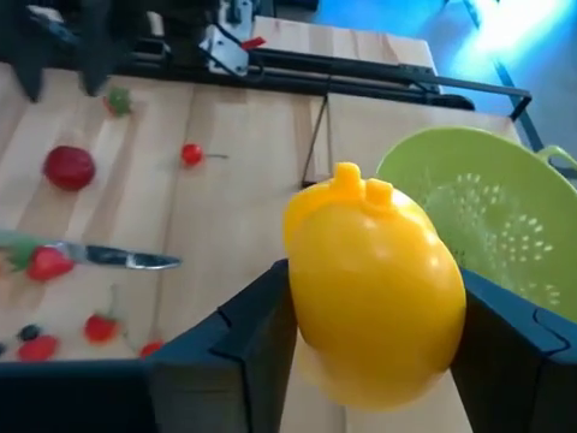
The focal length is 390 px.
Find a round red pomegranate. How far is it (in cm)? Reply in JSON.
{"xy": [69, 164], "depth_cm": 40.1}
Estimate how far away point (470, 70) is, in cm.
232.1
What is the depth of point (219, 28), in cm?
53.3
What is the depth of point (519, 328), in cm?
6.8
